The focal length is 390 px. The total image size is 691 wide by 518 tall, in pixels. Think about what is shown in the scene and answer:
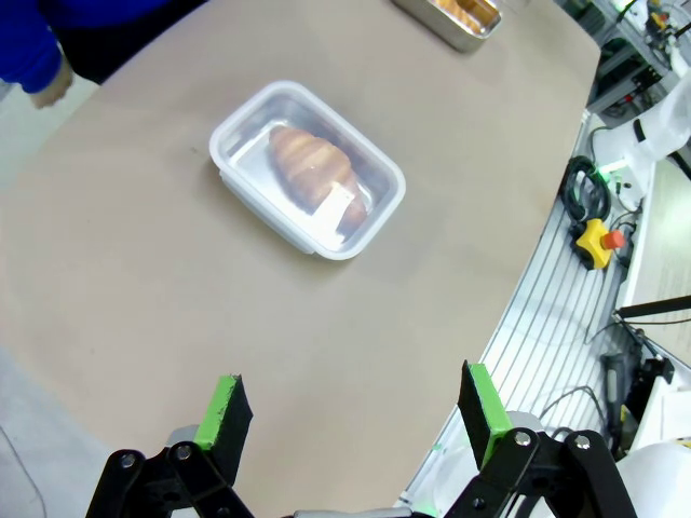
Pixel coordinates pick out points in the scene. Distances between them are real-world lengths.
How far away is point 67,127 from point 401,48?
0.484 metres

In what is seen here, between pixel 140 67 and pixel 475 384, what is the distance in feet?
1.717

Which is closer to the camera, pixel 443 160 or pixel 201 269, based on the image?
pixel 201 269

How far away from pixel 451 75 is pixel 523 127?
0.484 ft

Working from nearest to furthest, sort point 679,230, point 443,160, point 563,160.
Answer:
point 443,160, point 563,160, point 679,230

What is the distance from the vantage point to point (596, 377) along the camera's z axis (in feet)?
2.191

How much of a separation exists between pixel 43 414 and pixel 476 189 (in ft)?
2.011

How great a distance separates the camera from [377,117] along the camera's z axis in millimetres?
489

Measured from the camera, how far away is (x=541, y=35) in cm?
65.6

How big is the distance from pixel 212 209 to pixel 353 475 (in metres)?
0.337

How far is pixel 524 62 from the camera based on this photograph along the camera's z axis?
24.15 inches

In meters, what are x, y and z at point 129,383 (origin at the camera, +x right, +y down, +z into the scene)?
(-0.234, 0.109, 0.351)

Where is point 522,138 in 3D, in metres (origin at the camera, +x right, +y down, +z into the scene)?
(0.274, -0.228, 0.567)

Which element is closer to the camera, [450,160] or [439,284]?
[439,284]

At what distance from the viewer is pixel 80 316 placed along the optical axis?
345 mm

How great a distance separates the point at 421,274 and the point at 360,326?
0.101 metres

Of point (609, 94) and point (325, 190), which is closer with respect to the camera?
point (325, 190)

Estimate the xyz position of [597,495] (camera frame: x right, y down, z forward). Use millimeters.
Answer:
(58, 51, 69)

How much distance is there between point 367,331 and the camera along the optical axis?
43.7 cm

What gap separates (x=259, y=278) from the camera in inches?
16.19

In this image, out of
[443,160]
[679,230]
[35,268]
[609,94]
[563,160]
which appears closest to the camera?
[35,268]

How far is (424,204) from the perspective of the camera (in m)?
0.488

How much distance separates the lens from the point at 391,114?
1.628 feet
